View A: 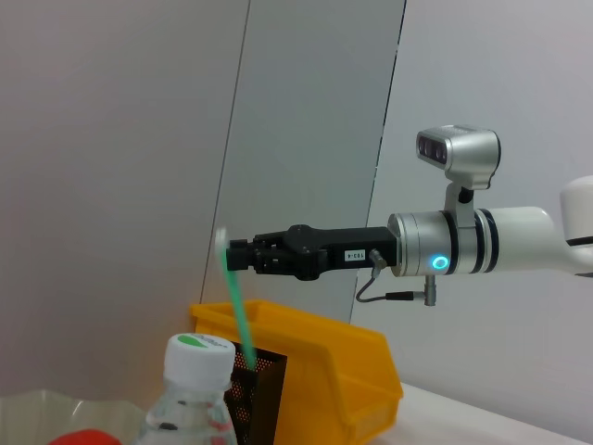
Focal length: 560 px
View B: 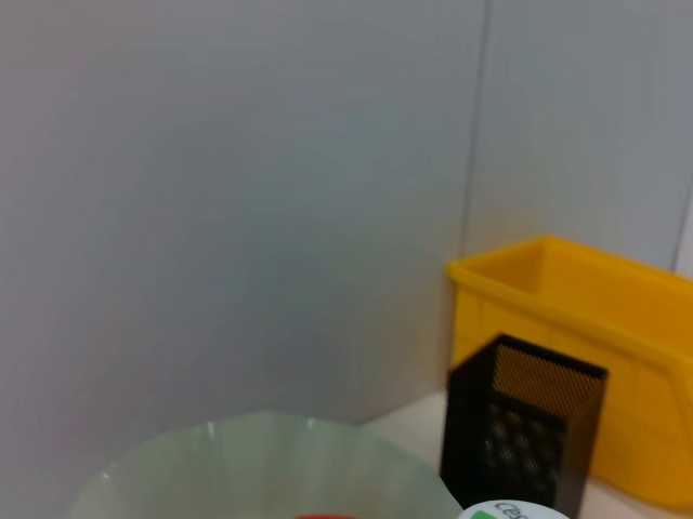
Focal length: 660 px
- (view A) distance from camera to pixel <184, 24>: 0.552m.
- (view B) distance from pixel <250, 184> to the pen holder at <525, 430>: 0.206m.
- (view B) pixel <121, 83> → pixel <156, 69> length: 0.018m.
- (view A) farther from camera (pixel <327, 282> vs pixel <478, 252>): Pixel <327, 282>.
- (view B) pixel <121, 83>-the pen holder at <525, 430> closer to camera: Pixel <121, 83>.
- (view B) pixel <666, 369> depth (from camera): 0.407m.
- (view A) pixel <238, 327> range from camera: 0.584m.
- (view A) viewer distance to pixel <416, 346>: 0.947m.
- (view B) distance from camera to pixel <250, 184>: 0.378m.
